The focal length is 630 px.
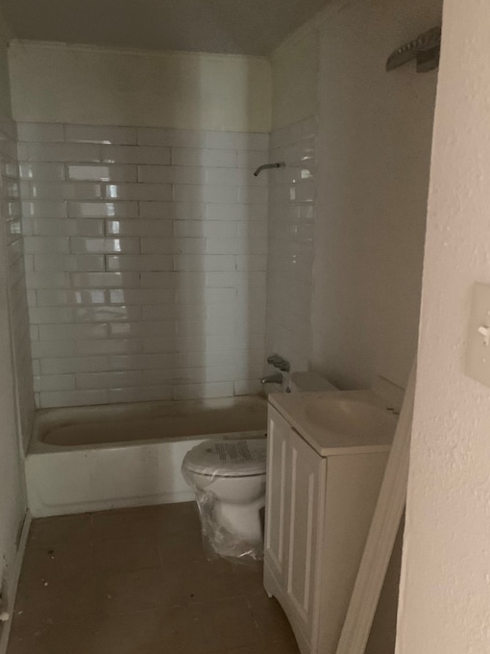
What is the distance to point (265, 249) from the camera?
11.7 feet

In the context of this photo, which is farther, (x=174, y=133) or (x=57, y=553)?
(x=174, y=133)

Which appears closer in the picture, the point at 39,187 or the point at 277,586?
the point at 277,586

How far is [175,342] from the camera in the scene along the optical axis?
356 centimetres

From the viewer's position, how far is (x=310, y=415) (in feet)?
6.58

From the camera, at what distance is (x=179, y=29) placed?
2.82 metres

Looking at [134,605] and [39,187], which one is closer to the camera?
[134,605]

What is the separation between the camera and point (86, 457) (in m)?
2.79

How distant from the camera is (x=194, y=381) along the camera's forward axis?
11.9ft

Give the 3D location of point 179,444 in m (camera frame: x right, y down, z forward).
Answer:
(-0.31, 0.55, 2.90)

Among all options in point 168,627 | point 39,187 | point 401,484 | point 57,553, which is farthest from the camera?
point 39,187

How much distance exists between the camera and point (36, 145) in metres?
3.20

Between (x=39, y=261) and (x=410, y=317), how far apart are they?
2.09 metres

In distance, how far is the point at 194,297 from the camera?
354 centimetres

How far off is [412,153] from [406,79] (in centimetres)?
23

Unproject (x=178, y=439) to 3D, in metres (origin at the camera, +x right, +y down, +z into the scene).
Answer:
(-0.31, 0.53, 2.94)

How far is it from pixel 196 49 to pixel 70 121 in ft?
2.39

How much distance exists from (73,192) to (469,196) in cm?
281

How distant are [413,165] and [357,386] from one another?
837 millimetres

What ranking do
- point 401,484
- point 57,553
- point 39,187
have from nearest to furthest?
point 401,484 → point 57,553 → point 39,187

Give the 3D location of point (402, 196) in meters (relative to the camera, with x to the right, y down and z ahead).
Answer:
(0.50, -0.42, 2.02)

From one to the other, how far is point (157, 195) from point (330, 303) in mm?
1296

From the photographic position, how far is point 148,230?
11.2 ft
